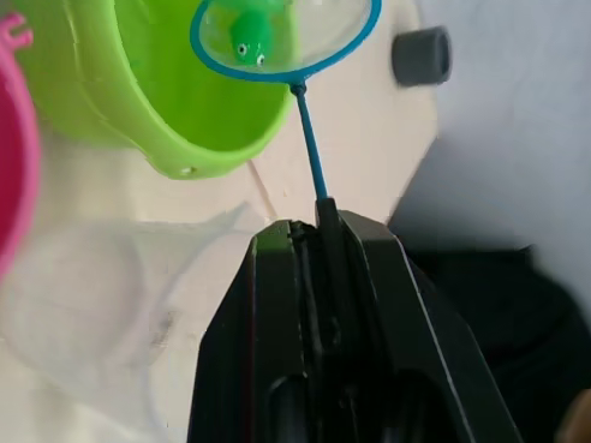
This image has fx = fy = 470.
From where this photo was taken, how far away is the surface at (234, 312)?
~6.6 cm.

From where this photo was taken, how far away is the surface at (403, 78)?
~52.7 cm.

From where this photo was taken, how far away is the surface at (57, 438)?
~21.6 cm.

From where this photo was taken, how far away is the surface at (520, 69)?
~58.5 cm.

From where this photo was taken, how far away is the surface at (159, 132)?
~16.4 cm.

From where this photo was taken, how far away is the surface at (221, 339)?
~6.4 cm.

